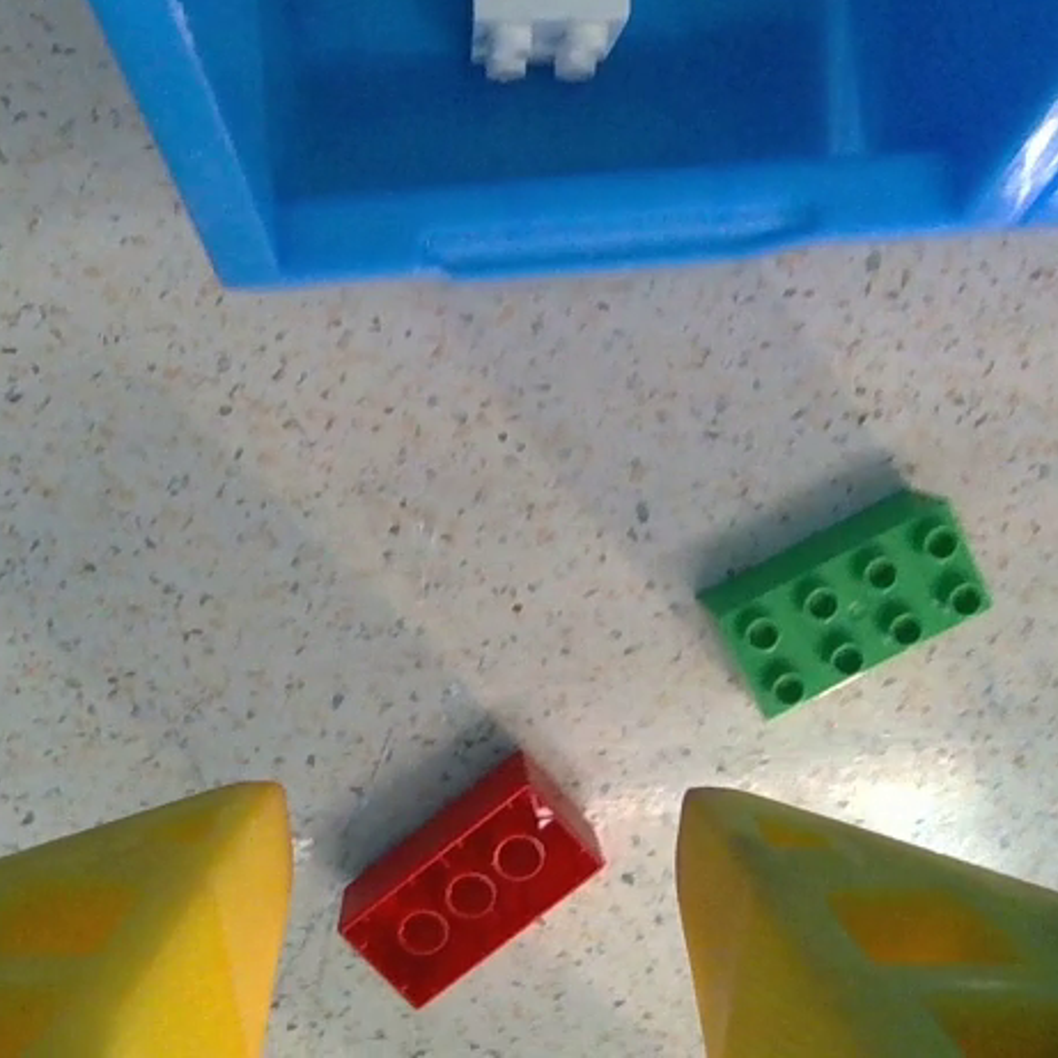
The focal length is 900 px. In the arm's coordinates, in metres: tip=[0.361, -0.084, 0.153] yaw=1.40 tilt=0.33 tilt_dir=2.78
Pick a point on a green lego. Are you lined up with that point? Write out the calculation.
Green lego: at (875, 586)
Going straight down, the gripper lands at: (451, 558)
Error right in the image: about 0.103 m
Error up in the image: about -0.004 m
Image right, in the arm's axes = (cos(yaw), sin(yaw)) = (cos(1.40), sin(1.40)) = (0.170, 0.985)
Image up, in the arm's axes = (-sin(yaw), cos(yaw)) = (-0.985, 0.170)
Move = error right * image right + error up * image up = 0.103 * (0.170, 0.985) + (-0.004) * (-0.985, 0.170) = (0.021, 0.101) m
New position = tip + move = (0.361, -0.084) + (0.021, 0.101) = (0.382, 0.017) m
Length of the move = sqrt(0.021^2 + 0.101^2) = 0.103 m
Lined up (within 0.02 m)? 0.103 >= 0.02, so no
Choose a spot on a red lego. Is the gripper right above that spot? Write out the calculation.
Red lego: at (508, 850)
Going straight down, the gripper lands at: (451, 558)
Error right in the image: about 0.013 m
Error up in the image: about -0.072 m
Image right, in the arm's axes = (cos(yaw), sin(yaw)) = (cos(1.40), sin(1.40)) = (0.170, 0.985)
Image up, in the arm's axes = (-sin(yaw), cos(yaw)) = (-0.985, 0.170)
Move = error right * image right + error up * image up = 0.013 * (0.170, 0.985) + (-0.072) * (-0.985, 0.170) = (0.073, 0.001) m
New position = tip + move = (0.361, -0.084) + (0.073, 0.001) = (0.434, -0.083) m
Length of the move = sqrt(0.073^2 + 0.001^2) = 0.073 m
Lined up (within 0.02 m)? 0.073 >= 0.02, so no
